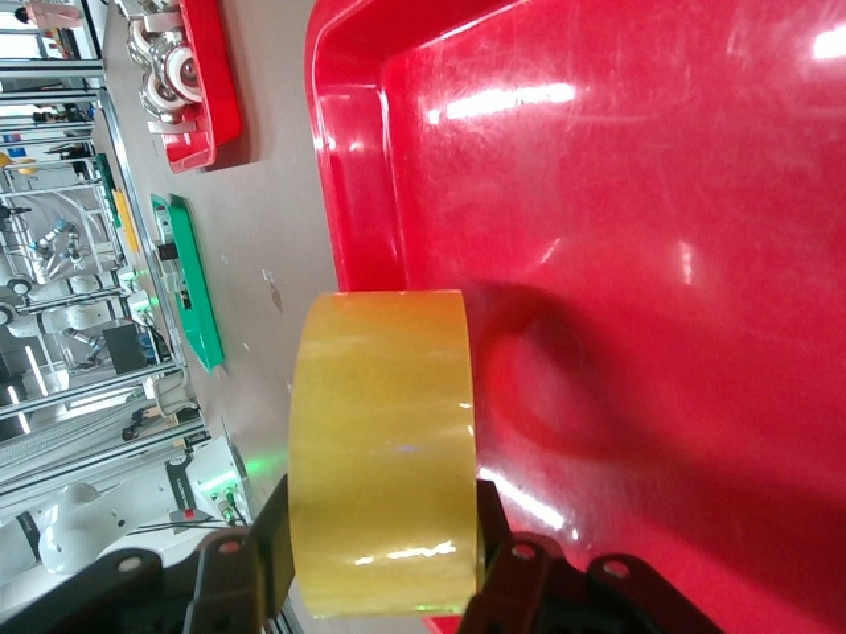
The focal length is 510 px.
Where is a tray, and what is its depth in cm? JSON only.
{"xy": [617, 171], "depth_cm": 14.5}
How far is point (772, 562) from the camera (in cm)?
13.9
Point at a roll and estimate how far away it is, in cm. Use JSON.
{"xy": [384, 448], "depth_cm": 12.9}
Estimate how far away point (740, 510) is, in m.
0.142
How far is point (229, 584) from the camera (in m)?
0.103
